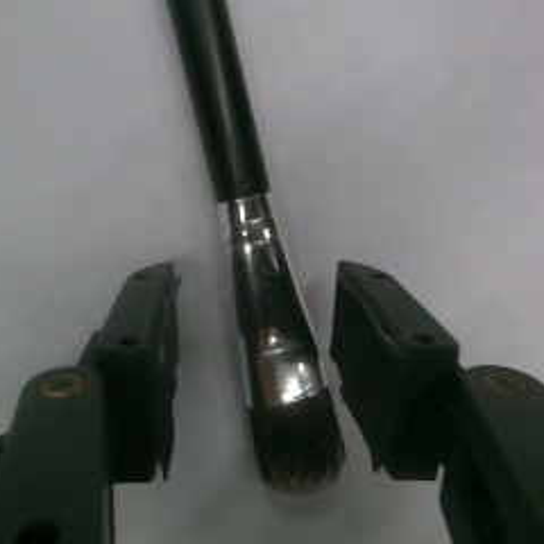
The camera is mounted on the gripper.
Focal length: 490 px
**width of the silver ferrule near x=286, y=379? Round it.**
Approximately 0.01 m

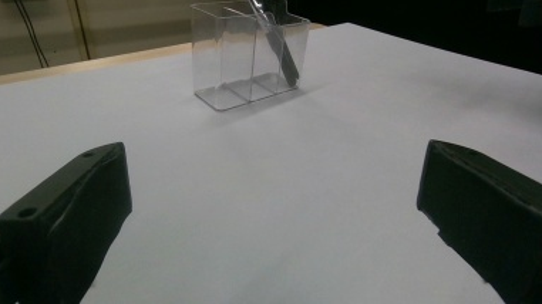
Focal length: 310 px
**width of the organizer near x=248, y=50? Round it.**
Approximately 0.13 m

